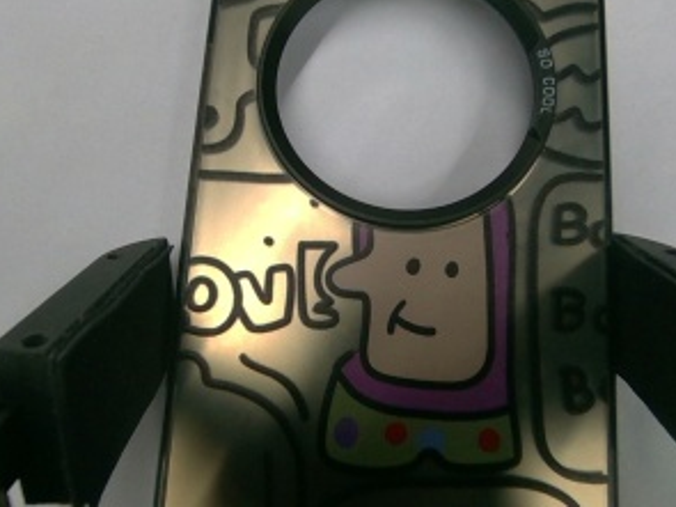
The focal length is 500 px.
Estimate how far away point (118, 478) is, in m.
0.09
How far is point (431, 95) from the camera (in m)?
0.11
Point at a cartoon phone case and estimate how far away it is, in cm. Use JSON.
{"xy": [395, 375], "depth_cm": 8.8}
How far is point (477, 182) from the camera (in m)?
0.10
